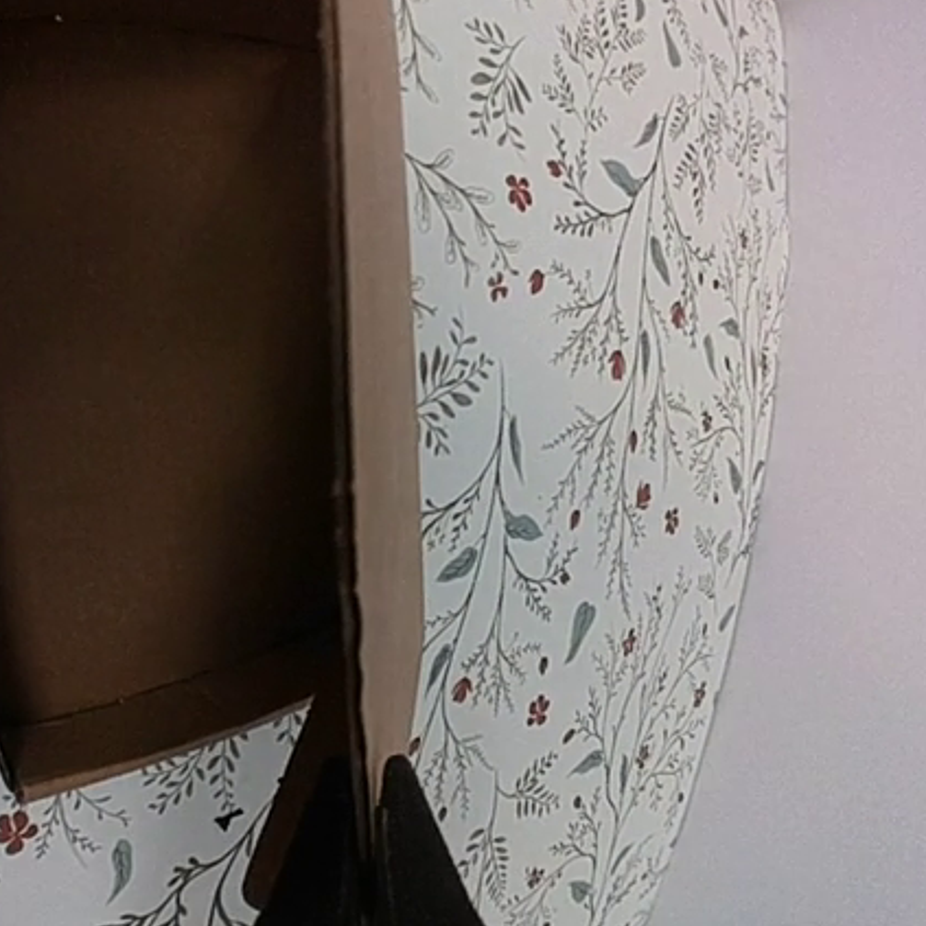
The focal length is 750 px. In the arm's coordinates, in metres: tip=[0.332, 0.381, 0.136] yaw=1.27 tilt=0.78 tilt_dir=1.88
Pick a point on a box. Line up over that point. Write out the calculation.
Box: pixel (160, 241)
Spot straight below the gripper: (77, 594)
Offset right in the image ≈ 0.026 m
Offset up in the image ≈ 0.096 m
Image right, in the arm's axes = (cos(yaw), sin(yaw)) = (cos(1.27), sin(1.27)) = (0.296, 0.955)
Image up, in the arm's axes = (-sin(yaw), cos(yaw)) = (-0.955, 0.296)
Move = offset right × image right + offset up × image up = 0.026 × (0.296, 0.955) + 0.096 × (-0.955, 0.296) = (-0.084, 0.053) m
Goal = tip + move = (0.332, 0.381) + (-0.084, 0.053) = (0.248, 0.434) m
Length of the move = √((-0.084)² + 0.053²) = 0.099 m
Already lined up (within 0.02 m)? 0.099 ≥ 0.02, so no
